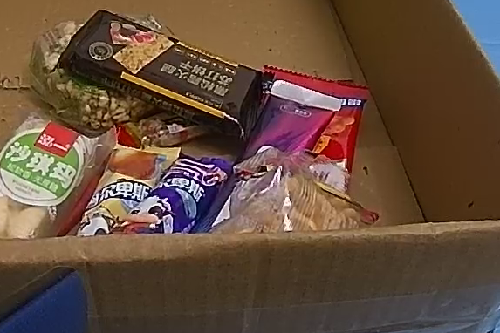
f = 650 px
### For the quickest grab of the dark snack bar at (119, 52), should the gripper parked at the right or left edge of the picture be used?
left

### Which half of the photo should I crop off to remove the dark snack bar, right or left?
left

